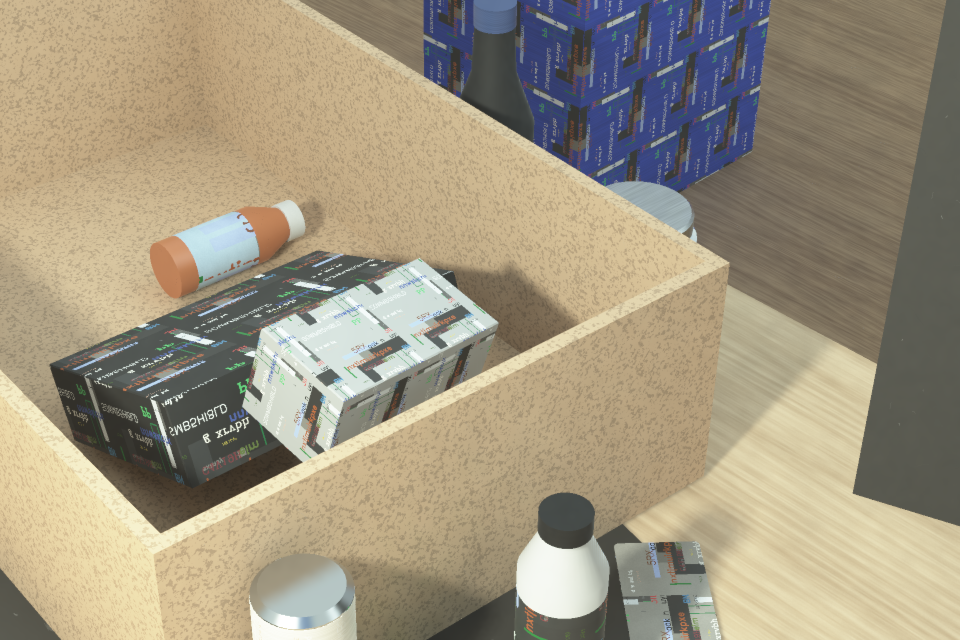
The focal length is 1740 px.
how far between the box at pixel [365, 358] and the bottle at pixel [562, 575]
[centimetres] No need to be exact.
17

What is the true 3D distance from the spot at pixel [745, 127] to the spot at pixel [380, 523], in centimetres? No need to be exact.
186

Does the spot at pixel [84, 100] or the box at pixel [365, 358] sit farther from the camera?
spot at pixel [84, 100]

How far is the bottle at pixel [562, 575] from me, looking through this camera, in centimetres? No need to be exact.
92

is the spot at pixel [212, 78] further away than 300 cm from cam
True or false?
false

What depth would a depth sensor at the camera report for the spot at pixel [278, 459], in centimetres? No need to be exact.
115

